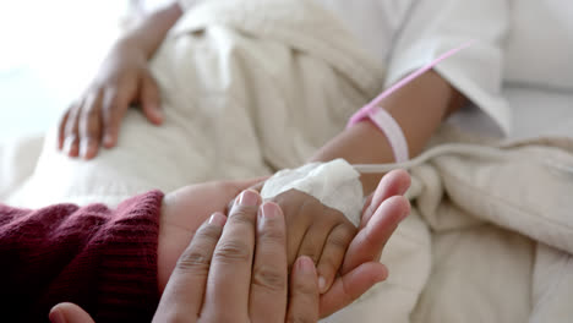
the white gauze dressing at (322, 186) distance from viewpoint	39.1 cm
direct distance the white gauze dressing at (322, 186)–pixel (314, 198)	1.1 cm
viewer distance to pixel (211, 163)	52.1 cm
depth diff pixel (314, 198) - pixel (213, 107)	-13.3 cm
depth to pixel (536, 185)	43.4 cm
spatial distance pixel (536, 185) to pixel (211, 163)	28.8 cm
